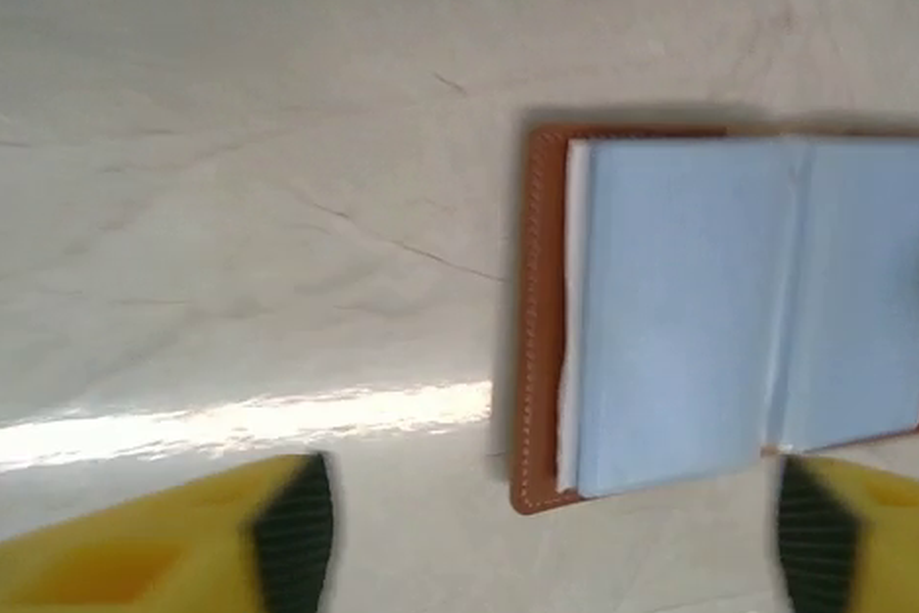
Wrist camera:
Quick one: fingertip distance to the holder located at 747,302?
5.4 inches.
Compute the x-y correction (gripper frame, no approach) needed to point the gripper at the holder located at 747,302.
2.2 inches to the right; 1.9 inches down.
